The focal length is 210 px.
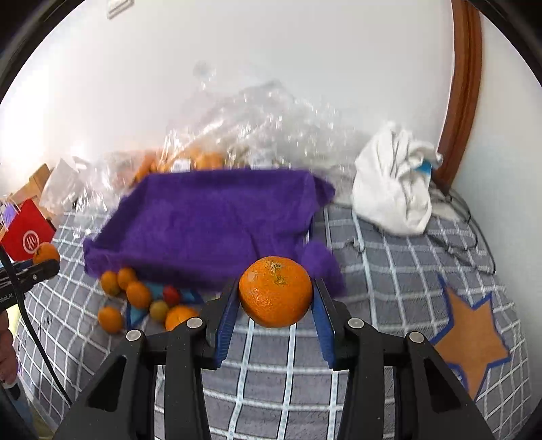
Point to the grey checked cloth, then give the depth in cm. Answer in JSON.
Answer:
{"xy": [389, 270], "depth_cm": 22.9}

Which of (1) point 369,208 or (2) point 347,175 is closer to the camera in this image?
(1) point 369,208

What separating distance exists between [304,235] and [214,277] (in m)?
0.124

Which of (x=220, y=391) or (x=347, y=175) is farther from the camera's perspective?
(x=347, y=175)

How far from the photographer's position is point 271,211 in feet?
1.025

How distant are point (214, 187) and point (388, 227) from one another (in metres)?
0.292

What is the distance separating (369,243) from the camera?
26.0 cm

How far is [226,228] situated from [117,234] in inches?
7.78

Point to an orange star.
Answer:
[471,338]

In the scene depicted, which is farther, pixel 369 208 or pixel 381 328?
pixel 369 208

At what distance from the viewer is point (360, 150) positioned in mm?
387

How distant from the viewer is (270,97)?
365mm

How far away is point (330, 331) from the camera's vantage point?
0.072 metres

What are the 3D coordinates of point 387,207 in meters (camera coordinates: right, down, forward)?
(0.148, -0.030, 0.247)

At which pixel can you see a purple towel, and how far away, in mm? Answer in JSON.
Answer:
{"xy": [210, 223], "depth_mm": 302}

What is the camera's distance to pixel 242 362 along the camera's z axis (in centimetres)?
16.8

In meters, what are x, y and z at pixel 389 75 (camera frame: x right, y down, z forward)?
(0.243, -0.330, 0.304)

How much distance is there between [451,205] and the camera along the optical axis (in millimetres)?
333

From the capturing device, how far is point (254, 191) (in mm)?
346

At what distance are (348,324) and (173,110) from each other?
0.525 meters
